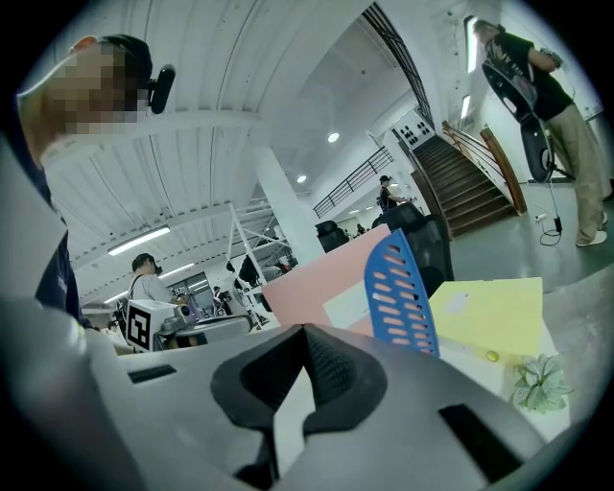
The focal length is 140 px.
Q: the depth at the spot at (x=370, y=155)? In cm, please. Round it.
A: About 498 cm.
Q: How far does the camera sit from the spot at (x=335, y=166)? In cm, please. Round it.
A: About 584 cm.
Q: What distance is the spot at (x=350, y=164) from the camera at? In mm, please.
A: About 5484 mm.
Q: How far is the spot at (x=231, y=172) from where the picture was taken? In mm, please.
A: About 1989 mm.
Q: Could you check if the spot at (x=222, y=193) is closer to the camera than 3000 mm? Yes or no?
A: Yes.
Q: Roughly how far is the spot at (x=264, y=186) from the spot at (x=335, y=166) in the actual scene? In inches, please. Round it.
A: About 213 in.
